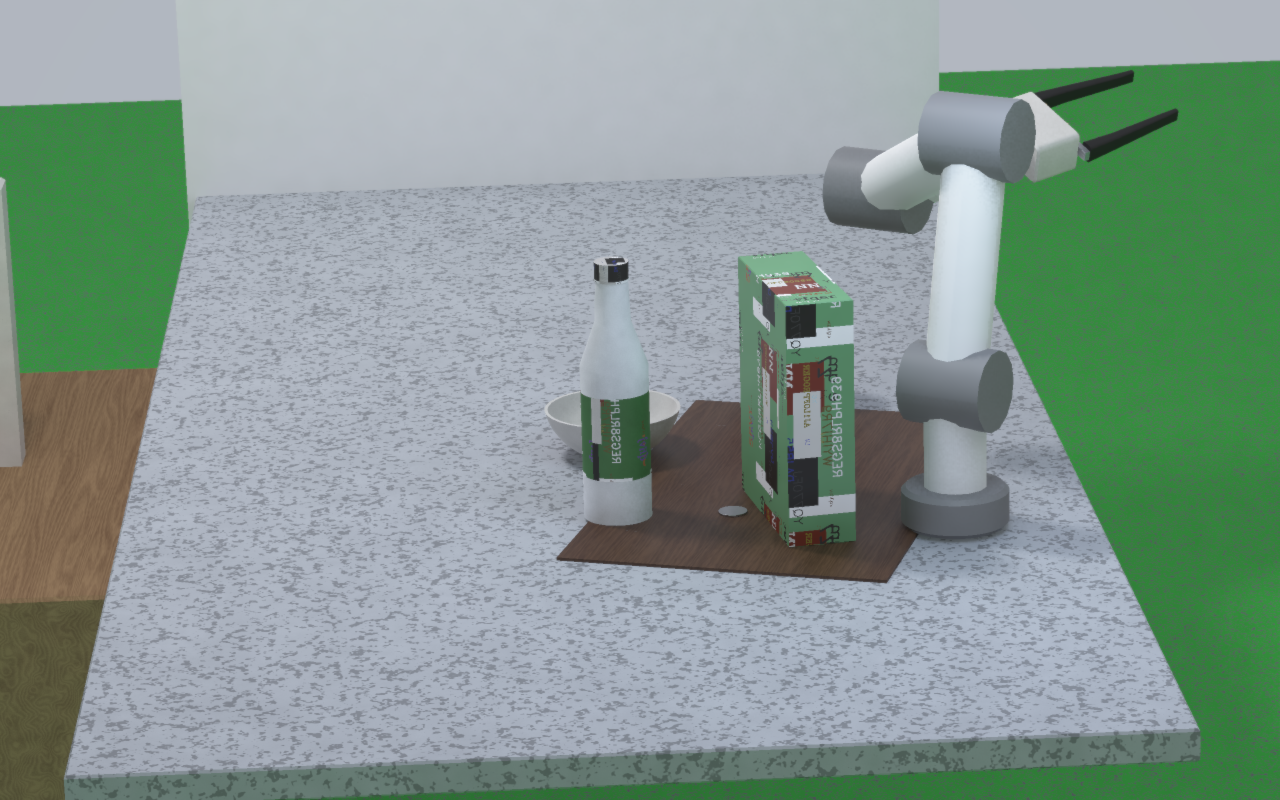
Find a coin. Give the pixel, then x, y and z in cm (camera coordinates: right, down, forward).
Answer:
(732, 511), at (8.1, 9.8, 359.0)

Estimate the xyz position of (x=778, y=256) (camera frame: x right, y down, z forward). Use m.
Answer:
(0.121, -0.126, 3.586)

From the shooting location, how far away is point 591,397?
354.1 cm

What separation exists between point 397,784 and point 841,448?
1.961ft

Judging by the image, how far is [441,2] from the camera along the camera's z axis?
468.7 cm

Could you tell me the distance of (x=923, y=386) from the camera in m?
3.491

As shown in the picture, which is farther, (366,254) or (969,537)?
(366,254)

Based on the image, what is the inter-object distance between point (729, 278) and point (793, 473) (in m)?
0.882

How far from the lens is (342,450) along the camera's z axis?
3.803 m

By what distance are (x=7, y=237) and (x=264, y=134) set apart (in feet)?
1.064

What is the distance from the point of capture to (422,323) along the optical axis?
4206mm

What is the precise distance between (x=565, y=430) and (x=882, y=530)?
0.344 m

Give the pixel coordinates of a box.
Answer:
(797, 398)

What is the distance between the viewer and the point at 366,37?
15.404 feet

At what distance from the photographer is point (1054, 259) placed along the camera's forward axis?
6812 millimetres

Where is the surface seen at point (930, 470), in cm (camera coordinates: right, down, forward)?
(25.0, 6.1, 352.1)

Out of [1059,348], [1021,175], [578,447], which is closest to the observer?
[1021,175]

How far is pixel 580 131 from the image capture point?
474.0 centimetres

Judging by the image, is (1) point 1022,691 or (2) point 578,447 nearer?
(1) point 1022,691
